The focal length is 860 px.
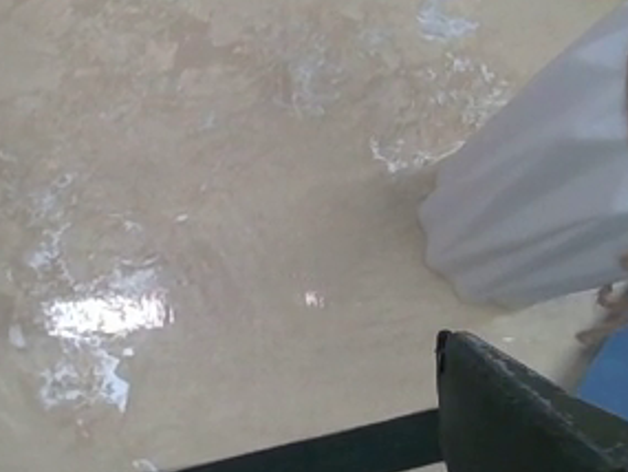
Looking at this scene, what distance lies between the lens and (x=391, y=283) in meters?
0.434

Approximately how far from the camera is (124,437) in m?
0.408

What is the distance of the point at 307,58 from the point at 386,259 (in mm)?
112

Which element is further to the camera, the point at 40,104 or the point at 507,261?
the point at 40,104

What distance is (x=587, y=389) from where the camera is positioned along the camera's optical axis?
16.69 inches

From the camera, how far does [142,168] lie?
0.431 meters

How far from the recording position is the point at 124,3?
445mm

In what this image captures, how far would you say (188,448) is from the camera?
410mm

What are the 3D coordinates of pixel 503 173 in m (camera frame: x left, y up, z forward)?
(-0.065, 0.022, 0.306)

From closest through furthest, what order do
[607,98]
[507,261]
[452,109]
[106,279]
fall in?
1. [607,98]
2. [507,261]
3. [106,279]
4. [452,109]

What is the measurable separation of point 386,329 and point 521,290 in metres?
0.084

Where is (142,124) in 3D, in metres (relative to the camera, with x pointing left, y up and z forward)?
(0.089, 0.057, 0.435)

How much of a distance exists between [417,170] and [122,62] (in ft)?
0.534

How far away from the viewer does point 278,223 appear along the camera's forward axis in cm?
43.3

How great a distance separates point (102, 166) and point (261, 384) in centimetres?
13.5

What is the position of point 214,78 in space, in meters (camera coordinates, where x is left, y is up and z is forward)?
(0.052, 0.082, 0.443)

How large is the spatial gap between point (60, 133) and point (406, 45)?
186 millimetres

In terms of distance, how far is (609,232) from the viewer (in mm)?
263

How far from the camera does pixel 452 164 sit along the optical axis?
382 mm

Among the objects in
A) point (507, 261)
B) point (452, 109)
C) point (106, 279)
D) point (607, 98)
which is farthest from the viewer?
point (452, 109)

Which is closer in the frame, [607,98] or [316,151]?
[607,98]

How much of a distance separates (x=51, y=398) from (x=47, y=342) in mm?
27
